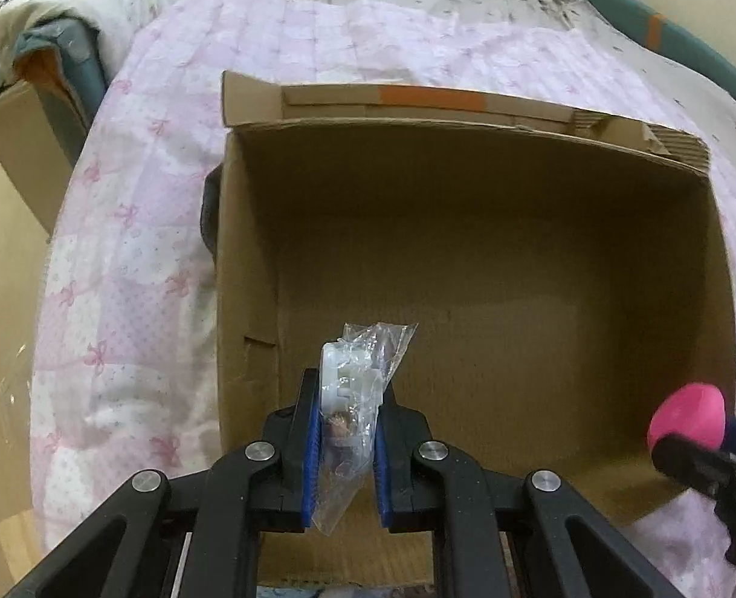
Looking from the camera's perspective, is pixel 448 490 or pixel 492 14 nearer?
pixel 448 490

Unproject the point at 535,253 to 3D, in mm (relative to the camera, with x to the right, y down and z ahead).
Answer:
(118, -31, 241)

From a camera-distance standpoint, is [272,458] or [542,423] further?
[542,423]

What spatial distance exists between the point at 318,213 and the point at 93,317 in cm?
19.1

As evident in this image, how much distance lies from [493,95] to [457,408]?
0.270m

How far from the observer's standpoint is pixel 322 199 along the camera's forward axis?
0.201 m

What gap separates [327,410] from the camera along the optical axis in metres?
0.106

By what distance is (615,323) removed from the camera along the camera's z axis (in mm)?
239

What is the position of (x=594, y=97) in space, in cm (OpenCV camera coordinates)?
(39.9, -33.8, 48.6)

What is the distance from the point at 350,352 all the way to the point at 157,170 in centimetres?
31.0

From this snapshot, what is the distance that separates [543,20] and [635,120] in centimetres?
100.4

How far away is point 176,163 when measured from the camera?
31.8cm

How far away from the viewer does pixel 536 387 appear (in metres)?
0.225

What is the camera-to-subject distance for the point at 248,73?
0.421 m

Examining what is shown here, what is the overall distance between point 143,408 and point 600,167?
312 millimetres

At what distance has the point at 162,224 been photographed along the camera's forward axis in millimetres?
284

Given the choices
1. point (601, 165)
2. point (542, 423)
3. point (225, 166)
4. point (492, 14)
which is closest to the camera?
point (225, 166)

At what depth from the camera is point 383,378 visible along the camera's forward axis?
111mm

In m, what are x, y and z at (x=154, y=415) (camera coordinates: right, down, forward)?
(-0.140, 0.080, 0.210)

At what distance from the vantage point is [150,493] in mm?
56

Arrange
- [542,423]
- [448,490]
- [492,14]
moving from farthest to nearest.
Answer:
1. [492,14]
2. [542,423]
3. [448,490]

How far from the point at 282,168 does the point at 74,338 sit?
225 mm
